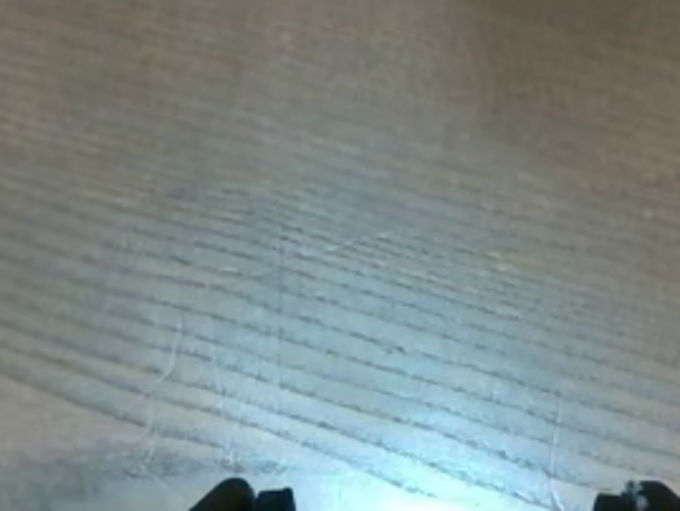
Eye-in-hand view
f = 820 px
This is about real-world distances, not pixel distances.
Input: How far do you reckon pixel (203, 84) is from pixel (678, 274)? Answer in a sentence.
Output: A straight line from pixel (203, 84) to pixel (678, 274) would be 144 mm long.
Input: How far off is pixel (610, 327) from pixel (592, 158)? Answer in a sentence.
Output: The real-world distance between pixel (592, 158) and pixel (610, 327) is approximately 49 mm.
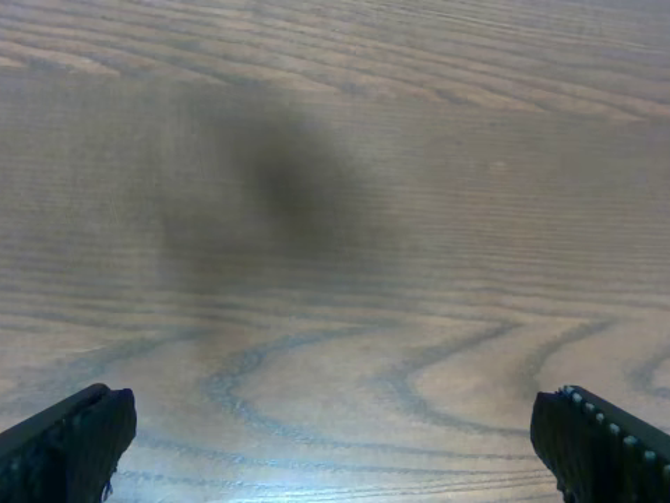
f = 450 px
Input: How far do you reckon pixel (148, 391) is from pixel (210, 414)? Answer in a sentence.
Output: A straight line from pixel (148, 391) to pixel (210, 414) would be 38 mm long.
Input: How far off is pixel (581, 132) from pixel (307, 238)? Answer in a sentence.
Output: The real-world distance between pixel (307, 238) and pixel (581, 132) is approximately 260 mm.
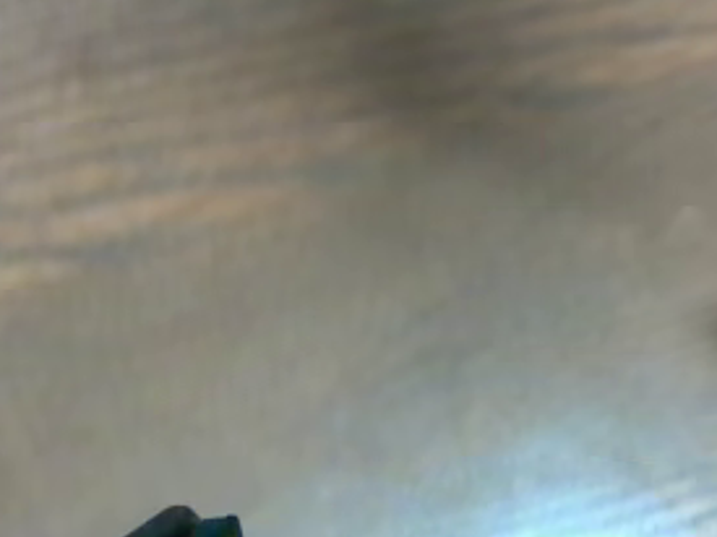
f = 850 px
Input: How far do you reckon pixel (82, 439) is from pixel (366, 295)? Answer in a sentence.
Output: A straight line from pixel (82, 439) to pixel (366, 295) would be 112 mm long.
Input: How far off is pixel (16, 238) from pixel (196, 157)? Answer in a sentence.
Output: The real-world distance between pixel (196, 157) and pixel (16, 238) is approximately 71 mm.
